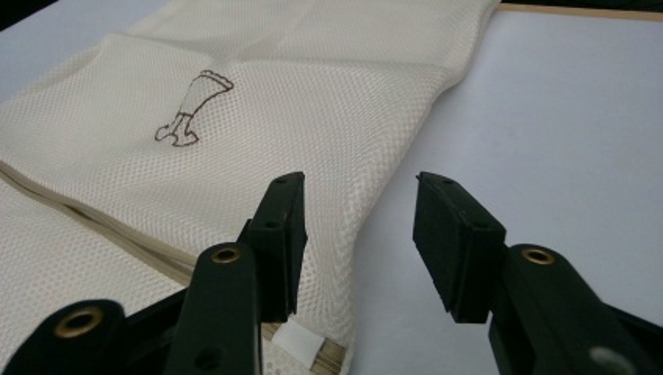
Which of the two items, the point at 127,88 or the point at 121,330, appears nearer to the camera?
the point at 121,330

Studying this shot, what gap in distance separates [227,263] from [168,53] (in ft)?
1.03

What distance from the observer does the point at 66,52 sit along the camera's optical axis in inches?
15.47

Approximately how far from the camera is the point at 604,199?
19.5cm

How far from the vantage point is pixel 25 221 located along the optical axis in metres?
0.23

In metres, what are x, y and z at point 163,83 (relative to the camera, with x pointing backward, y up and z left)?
(-0.304, 0.095, 0.150)

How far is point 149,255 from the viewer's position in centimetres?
20.4

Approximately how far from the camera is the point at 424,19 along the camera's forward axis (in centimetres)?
31.5

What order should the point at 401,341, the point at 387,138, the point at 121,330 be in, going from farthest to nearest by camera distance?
the point at 387,138, the point at 401,341, the point at 121,330

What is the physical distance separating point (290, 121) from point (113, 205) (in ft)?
0.45

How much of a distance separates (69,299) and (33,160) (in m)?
0.15

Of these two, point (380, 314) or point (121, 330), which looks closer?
point (121, 330)

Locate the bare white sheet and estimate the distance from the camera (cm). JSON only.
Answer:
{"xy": [563, 117], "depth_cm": 23.6}

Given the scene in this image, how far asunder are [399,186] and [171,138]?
180 mm

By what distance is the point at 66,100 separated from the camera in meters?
0.32

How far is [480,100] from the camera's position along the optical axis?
0.842 ft

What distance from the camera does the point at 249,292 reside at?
0.06 m

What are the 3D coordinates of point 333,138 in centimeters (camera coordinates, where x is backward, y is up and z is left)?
(-23.3, 3.4, -0.3)
